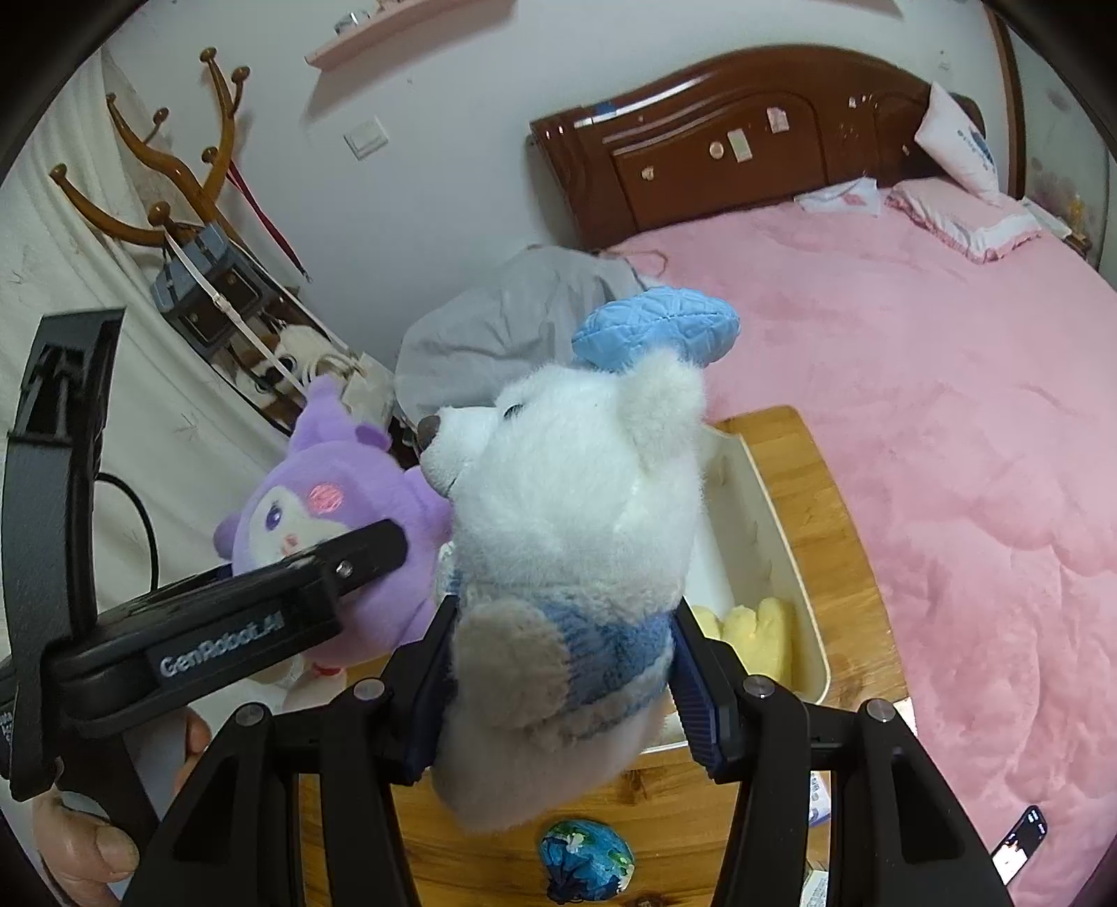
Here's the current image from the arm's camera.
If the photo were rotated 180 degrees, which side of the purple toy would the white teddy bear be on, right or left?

Left.

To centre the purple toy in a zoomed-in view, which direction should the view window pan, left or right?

Left.

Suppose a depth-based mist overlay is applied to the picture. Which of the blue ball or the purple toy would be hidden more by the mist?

The blue ball.

